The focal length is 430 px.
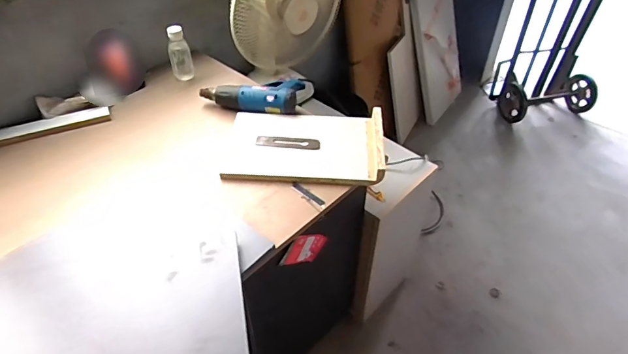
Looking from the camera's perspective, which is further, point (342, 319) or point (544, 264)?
point (544, 264)

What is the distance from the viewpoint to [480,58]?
102.72 inches

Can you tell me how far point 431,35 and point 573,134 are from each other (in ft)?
2.696

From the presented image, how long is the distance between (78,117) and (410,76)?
1.513 metres

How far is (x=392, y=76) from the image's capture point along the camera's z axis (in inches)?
80.51

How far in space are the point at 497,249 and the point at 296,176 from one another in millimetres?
1130

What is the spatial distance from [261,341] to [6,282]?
2.162 feet

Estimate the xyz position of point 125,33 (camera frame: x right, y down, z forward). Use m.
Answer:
(-0.541, -0.410, 1.237)

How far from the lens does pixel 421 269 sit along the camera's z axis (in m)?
1.687

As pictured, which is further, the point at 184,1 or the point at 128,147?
the point at 184,1

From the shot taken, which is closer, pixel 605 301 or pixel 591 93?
pixel 605 301

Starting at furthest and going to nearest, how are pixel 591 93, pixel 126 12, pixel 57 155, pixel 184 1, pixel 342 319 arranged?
pixel 591 93
pixel 342 319
pixel 184 1
pixel 126 12
pixel 57 155

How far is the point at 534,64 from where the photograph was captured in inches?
87.75

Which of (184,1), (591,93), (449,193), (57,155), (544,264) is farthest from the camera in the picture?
(591,93)

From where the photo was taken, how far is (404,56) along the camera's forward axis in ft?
6.780

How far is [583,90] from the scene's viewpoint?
84.85 inches

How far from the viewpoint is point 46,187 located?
3.300ft

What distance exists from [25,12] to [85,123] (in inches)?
11.68

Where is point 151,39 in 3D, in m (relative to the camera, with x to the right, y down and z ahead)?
(-0.486, -0.412, 1.296)

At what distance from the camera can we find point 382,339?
154.0cm

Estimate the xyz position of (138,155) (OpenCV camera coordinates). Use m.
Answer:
(-0.438, -0.055, 1.079)

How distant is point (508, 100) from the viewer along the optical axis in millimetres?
2253

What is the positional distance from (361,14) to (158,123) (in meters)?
1.074
